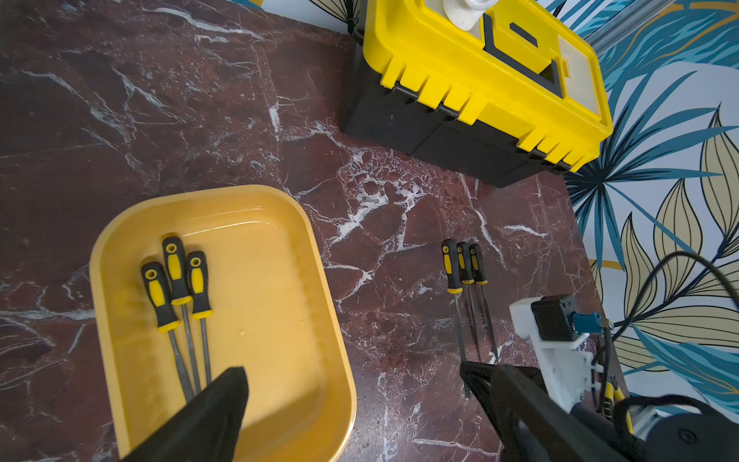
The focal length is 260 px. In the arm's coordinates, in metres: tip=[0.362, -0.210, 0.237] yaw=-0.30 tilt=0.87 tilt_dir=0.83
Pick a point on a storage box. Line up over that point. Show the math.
Storage box: pixel (271, 303)
Going straight down, the gripper lands at: (279, 336)
Offset right in the picture ≈ -0.011 m
Offset up in the picture ≈ 0.031 m
Picture right, in the arm's axes = (cos(yaw), sin(yaw)) = (cos(-0.30), sin(-0.30)) = (0.955, -0.296)
Picture up, in the arm's axes = (-sin(yaw), cos(yaw)) = (0.296, 0.955)
Move = offset right × picture right + offset up × picture up = -0.011 × (0.955, -0.296) + 0.031 × (0.296, 0.955) = (-0.001, 0.033) m
Target = tip + move = (0.362, -0.210) + (-0.001, 0.033) = (0.361, -0.177) m
Distance to move = √((-0.001)² + 0.033²) = 0.033 m
Already lined up (within 0.02 m)? 0.033 ≥ 0.02, so no
